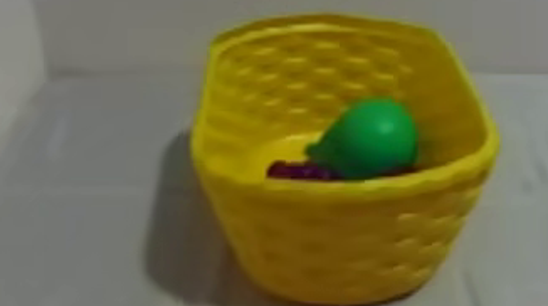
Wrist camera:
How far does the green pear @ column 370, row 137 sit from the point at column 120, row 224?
approximately 0.214 m
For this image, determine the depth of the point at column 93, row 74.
approximately 0.763 m
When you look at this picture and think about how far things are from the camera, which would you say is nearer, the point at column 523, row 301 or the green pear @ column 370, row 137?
the point at column 523, row 301
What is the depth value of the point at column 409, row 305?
approximately 0.432 m
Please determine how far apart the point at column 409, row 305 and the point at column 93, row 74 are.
approximately 0.497 m
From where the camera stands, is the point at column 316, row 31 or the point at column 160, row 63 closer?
the point at column 316, row 31
